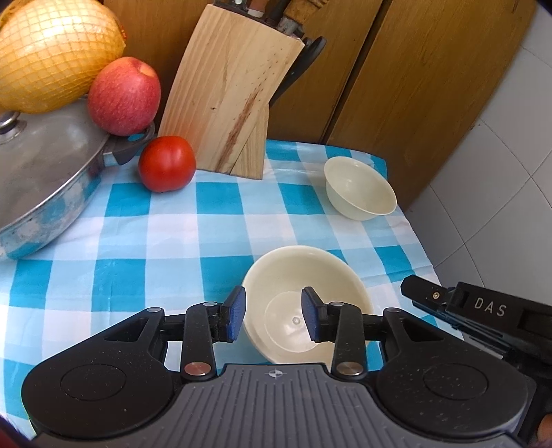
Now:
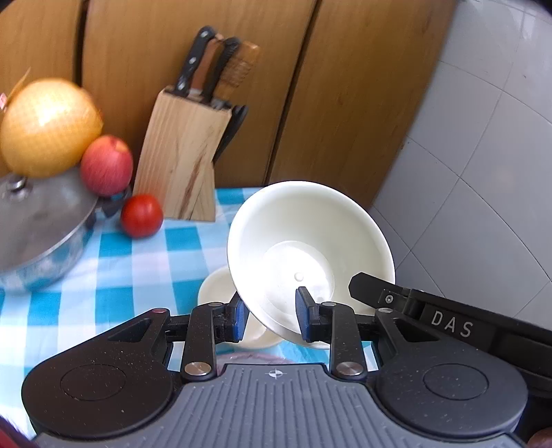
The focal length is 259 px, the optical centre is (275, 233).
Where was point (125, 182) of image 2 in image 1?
[147, 117]
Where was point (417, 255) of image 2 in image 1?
[471, 250]
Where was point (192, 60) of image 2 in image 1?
out of view
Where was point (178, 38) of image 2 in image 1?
out of view
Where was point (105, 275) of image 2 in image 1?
[111, 242]
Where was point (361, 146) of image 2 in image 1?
[434, 117]
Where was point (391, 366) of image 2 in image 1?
on the gripper
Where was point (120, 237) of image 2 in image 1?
[136, 189]
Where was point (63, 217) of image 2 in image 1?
[67, 162]
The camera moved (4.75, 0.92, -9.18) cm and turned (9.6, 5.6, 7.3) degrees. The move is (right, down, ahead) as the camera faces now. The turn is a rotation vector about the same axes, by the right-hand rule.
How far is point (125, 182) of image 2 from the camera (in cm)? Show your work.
Match in image 1: (147, 117)
Lens distortion: too large to triangulate
Estimated depth ≈ 30.6 cm
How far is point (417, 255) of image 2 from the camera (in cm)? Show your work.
Match in image 1: (471, 250)
Lens distortion: too large to triangulate
Estimated depth ≈ 61.8 cm
